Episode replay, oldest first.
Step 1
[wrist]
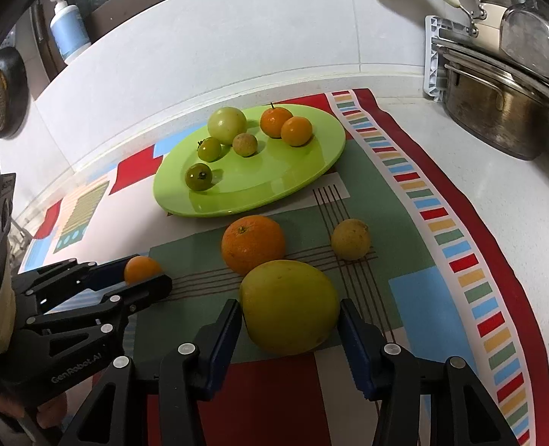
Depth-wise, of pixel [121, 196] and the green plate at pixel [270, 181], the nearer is the green plate at pixel [270, 181].
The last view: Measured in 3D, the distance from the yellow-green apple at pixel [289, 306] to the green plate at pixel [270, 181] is 13.7 cm.
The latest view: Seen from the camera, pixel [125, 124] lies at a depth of 33.0 cm.
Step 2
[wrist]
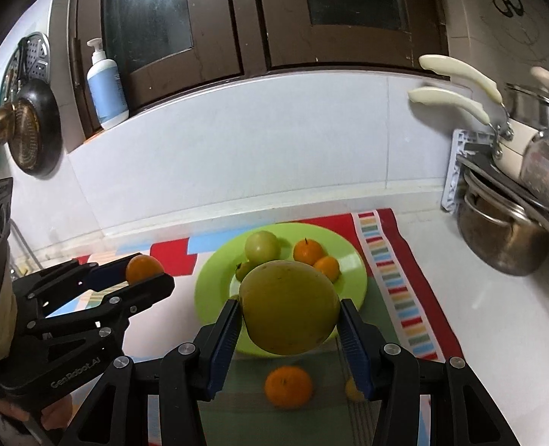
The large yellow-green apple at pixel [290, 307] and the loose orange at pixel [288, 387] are 12.2 cm apart.
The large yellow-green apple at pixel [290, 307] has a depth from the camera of 9.1 cm.
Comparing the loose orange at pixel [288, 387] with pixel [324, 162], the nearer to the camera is the loose orange at pixel [288, 387].
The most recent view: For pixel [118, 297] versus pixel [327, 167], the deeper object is pixel [327, 167].
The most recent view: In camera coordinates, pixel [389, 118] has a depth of 31.1 cm.
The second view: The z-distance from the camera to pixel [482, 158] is 25.6 cm.
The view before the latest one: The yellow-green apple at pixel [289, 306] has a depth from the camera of 9.1 cm.
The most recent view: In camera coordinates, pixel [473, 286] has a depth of 22.5 cm.
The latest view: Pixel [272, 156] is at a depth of 35.4 cm.
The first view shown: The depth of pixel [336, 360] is 10.9 cm.
